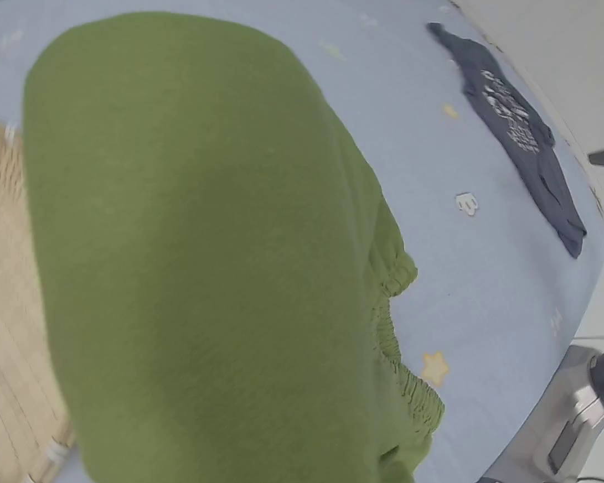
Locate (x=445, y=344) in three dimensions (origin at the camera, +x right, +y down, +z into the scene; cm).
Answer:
(15.5, 10.7, 27.8)

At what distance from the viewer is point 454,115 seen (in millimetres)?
464

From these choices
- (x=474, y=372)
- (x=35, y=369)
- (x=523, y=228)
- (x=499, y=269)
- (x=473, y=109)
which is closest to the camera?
(x=35, y=369)

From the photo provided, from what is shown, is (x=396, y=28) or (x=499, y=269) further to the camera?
(x=396, y=28)

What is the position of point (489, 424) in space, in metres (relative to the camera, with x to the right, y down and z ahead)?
(0.229, 0.208, 0.266)

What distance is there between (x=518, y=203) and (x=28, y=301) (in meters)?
0.665

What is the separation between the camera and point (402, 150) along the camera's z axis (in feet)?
1.188

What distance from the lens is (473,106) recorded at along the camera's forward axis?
516 millimetres

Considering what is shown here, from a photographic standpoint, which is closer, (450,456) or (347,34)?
(450,456)

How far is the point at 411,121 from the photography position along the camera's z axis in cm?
39.8

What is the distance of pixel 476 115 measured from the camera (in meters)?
0.507

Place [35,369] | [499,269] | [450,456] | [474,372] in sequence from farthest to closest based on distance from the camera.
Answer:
[499,269] → [474,372] → [450,456] → [35,369]

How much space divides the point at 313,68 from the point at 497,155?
0.371 meters

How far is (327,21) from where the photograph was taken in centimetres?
43.8

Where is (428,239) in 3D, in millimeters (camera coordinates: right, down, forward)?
(147, -4, 321)

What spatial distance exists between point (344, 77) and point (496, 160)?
1.033ft

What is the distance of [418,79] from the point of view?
46.4 centimetres

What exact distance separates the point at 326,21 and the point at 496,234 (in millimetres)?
441

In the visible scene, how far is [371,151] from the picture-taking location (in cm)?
33.8

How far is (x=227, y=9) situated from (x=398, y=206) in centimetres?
38.5

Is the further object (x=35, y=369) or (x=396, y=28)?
(x=396, y=28)

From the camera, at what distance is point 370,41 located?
460mm

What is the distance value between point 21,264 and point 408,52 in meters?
0.670
